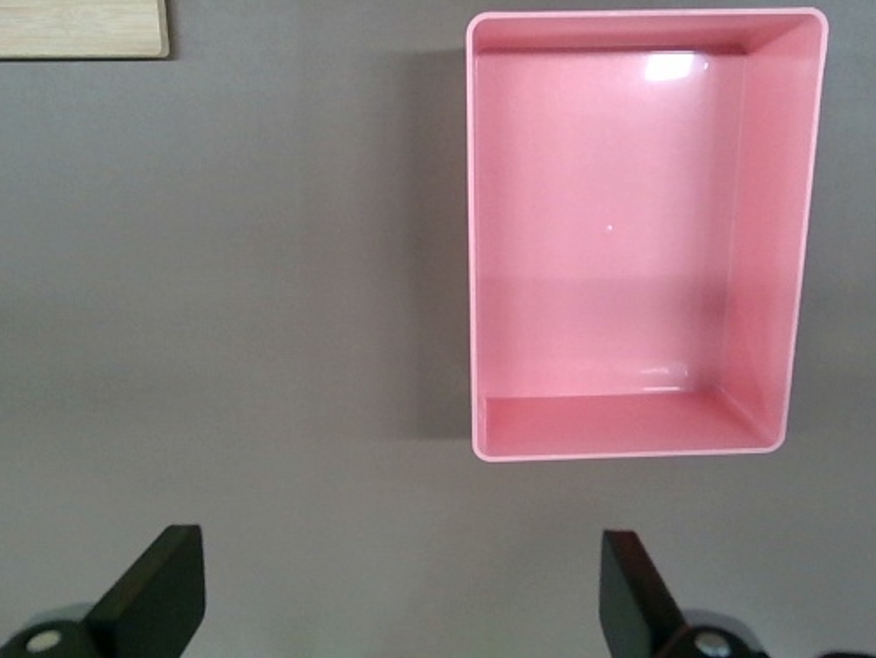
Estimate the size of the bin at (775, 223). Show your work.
Real size ≈ 32.3 cm
Edges: (645, 11), (651, 455)
Size in pixels = √((651 − 645)² + (455 − 11)²) = 444 px
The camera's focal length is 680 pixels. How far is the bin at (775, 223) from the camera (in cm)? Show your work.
Distance = focal length × real size / size in pixels = 680 × 32.3 / 444 = 49.5 cm
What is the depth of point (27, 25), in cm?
51.7
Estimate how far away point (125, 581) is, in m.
0.123
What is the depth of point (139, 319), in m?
0.586
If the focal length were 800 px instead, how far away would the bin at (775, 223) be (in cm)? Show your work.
Distance = focal length × real size / size in pixels = 800 × 32.3 / 444 = 58.2 cm
